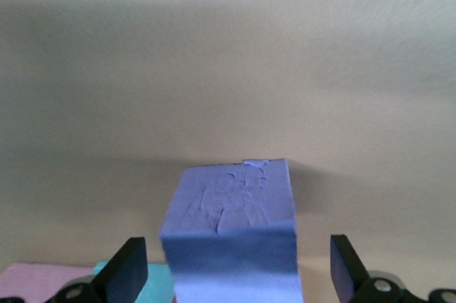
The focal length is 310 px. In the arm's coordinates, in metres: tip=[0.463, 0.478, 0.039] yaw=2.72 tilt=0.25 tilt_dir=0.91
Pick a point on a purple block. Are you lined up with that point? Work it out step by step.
Purple block: pixel (233, 241)
Spot straight below the gripper: (239, 239)
Error right in the picture ≈ 0.000 m
Error up in the picture ≈ 0.017 m
Picture right, in the arm's axes = (cos(yaw), sin(yaw)) = (cos(2.72), sin(2.72)) = (-0.912, 0.409)
Picture up, in the arm's axes = (-sin(yaw), cos(yaw)) = (-0.409, -0.912)
Move = error right × picture right + error up × picture up = 0.000 × (-0.912, 0.409) + 0.017 × (-0.409, -0.912) = (-0.007, -0.016) m
Goal = tip + move = (0.463, 0.478) + (-0.007, -0.016) = (0.456, 0.462) m
Length of the move = √((-0.007)² + (-0.016)²) = 0.017 m
Lined up (within 0.02 m)? 0.017 < 0.02, so yes
